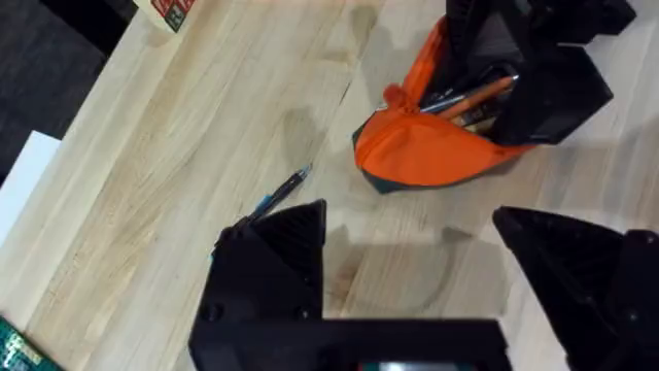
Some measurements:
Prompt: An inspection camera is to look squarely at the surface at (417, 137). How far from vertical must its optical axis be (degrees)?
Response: 66

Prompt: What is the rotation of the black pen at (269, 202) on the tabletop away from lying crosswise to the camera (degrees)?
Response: 39

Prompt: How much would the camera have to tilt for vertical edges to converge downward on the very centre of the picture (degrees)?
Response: 17

